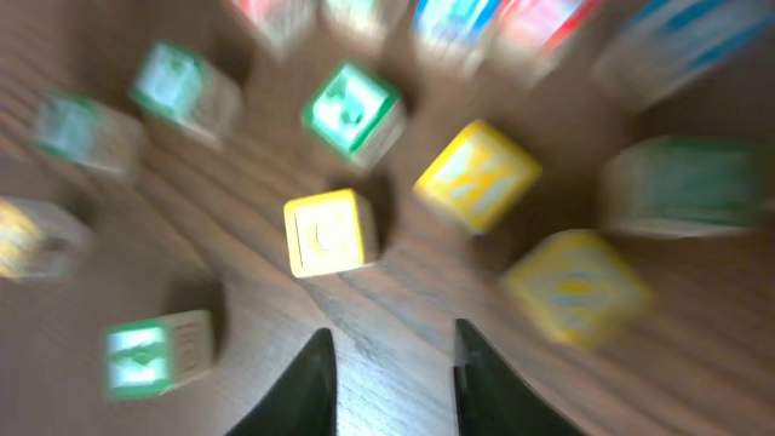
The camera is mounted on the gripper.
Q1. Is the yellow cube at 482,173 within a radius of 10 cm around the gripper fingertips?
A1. yes

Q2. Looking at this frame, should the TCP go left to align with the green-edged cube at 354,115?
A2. yes

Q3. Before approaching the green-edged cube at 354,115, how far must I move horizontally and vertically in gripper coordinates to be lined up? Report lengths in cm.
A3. Move the gripper 1.2 cm to the left and 4.2 cm up.

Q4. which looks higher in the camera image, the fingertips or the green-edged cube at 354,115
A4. In the camera image, the green-edged cube at 354,115 appears higher than the fingertips.

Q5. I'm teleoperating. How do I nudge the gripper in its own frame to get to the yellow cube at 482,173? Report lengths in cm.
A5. The hand-frame displacement from the fingertips to the yellow cube at 482,173 is 3.6 cm to the right, 2.5 cm up and 6.7 cm forward.

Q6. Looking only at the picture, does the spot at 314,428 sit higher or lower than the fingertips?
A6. The spot at 314,428 is lower in the picture.

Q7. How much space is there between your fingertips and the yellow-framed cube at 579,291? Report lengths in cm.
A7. It's 7.8 cm.

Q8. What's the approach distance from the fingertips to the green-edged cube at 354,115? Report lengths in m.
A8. 0.088 m in the pointing direction.

